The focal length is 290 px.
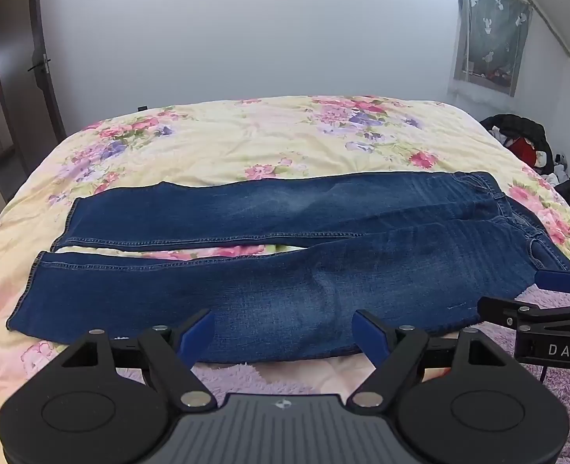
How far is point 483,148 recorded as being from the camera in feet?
2.508

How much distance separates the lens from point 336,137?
0.764m

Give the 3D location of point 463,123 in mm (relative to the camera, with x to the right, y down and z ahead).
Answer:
(676, -420, 904)

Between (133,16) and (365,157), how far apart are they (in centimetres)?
209.3

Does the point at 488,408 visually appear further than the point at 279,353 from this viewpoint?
No

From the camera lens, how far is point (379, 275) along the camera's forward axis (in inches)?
16.08

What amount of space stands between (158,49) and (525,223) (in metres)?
2.323

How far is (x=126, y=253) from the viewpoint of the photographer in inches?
17.29

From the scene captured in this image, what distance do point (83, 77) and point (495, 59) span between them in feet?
11.610

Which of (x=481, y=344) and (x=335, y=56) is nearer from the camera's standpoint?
(x=481, y=344)

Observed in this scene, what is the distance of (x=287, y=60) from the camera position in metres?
1.846

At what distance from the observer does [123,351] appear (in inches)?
3.18

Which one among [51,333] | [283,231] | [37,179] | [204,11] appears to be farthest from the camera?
[204,11]

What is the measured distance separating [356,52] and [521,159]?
5.173 ft

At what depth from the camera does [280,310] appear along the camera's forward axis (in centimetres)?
36.6

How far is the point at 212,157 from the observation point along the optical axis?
689 mm

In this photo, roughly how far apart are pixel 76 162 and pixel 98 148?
0.309ft

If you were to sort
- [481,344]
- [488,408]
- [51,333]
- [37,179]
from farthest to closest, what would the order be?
[37,179] > [51,333] > [481,344] > [488,408]

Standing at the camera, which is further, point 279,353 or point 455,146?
point 455,146

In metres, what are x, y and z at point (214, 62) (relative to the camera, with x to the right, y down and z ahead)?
(-0.503, -1.236, 1.822)

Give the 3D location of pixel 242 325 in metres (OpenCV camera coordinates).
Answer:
(-0.054, 0.117, 0.352)

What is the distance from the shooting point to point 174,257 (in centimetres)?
44.0

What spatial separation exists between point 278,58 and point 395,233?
1880 mm
